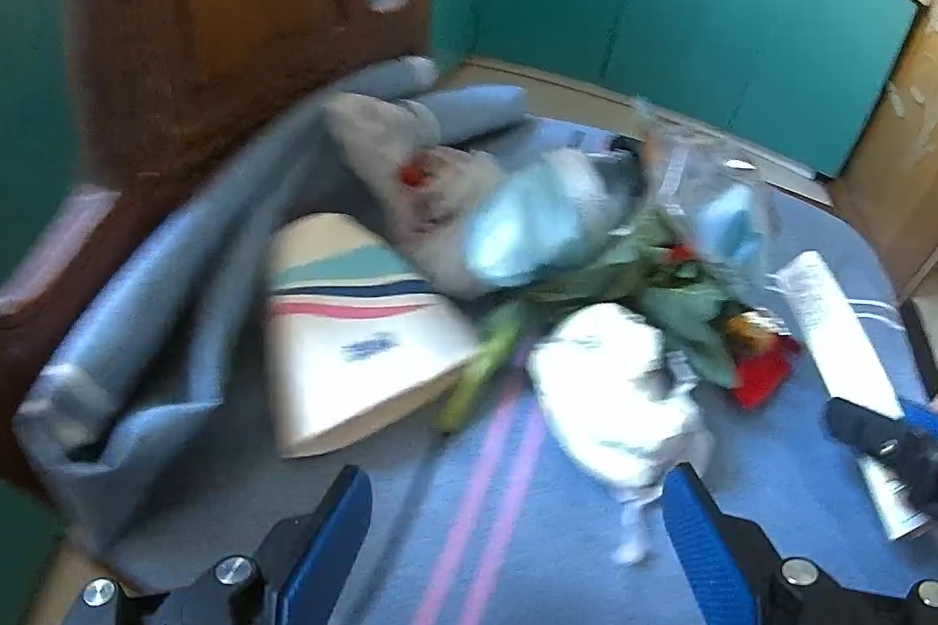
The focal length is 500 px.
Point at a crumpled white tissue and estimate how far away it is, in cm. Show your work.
Location: (617, 390)
Edges: (568, 457), (692, 394)
Size in pixels = √((692 − 568)² + (457 − 394)²) = 139 px
Physical size ≈ 5.3 cm
Depth = focal length × physical size / size in pixels = 500 × 5.3 / 139 = 19.1 cm
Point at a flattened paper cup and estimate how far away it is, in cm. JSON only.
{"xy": [356, 350], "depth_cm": 18.2}
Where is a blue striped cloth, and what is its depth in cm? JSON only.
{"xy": [585, 587], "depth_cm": 16.3}
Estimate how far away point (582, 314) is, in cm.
19.4
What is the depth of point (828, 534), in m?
0.184
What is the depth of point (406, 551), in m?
0.164
